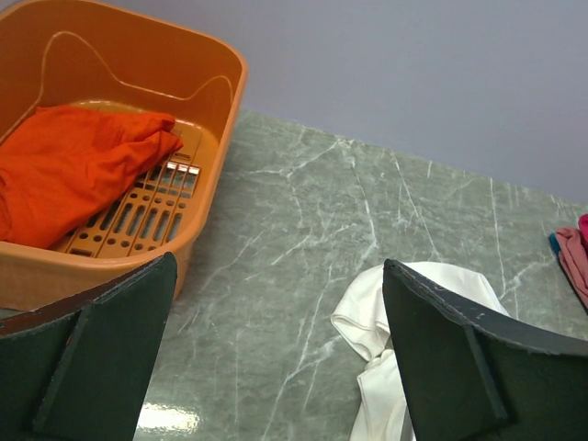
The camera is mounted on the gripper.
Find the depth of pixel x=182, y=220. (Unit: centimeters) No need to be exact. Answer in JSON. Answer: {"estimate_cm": 48}
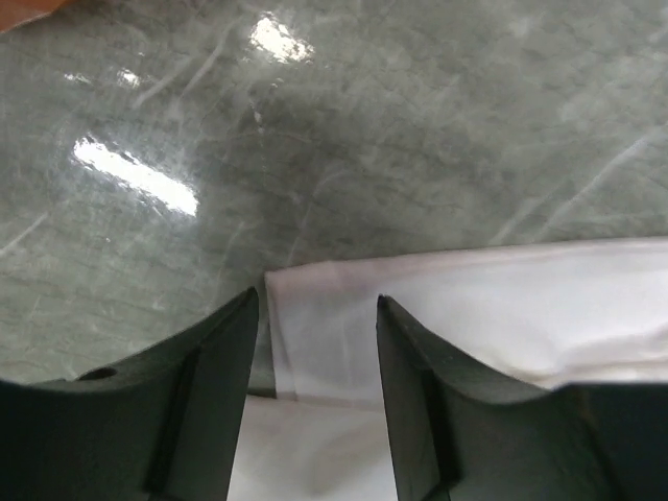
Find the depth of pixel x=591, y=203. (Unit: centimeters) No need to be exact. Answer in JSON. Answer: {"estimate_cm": 17}
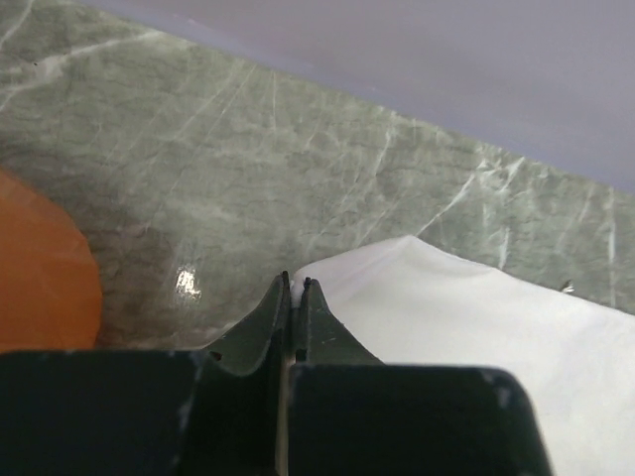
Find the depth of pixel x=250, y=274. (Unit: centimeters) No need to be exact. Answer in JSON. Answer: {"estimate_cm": 23}
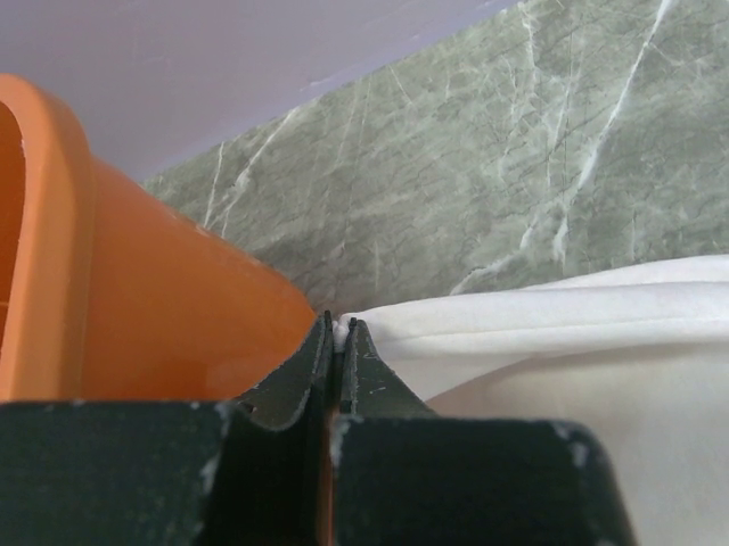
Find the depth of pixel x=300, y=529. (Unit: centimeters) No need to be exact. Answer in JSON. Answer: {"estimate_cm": 7}
